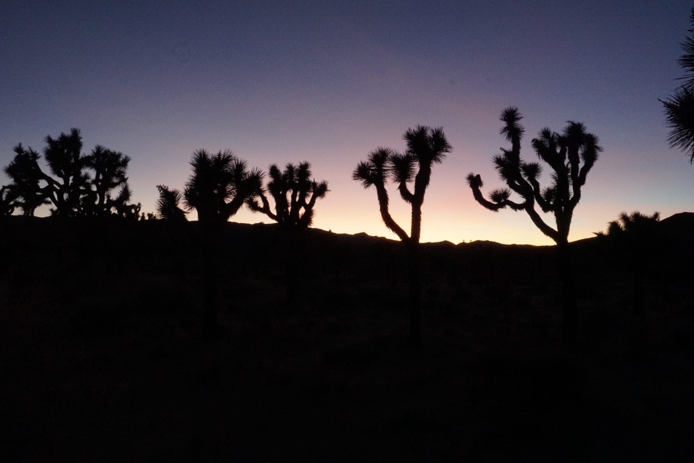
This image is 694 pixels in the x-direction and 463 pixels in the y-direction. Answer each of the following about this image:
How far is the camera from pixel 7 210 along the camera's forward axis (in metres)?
20.6

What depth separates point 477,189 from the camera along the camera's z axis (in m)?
13.8

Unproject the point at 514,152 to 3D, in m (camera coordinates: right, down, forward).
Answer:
(5.01, -2.37, 13.19)

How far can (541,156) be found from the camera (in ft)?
43.4

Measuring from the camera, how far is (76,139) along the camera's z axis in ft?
77.1

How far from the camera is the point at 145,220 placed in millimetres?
34656

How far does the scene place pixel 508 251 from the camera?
60.2m

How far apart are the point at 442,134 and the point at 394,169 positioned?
167 centimetres

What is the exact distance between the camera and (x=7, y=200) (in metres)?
20.2

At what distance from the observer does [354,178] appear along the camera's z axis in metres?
13.0

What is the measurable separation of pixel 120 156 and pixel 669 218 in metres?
81.1

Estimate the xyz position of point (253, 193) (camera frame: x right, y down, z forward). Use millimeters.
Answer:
(-2831, -1134, 13320)

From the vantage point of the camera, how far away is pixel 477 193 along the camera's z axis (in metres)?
13.8

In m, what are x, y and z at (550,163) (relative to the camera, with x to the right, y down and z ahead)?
(6.04, -2.03, 13.09)

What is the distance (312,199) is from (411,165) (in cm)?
882
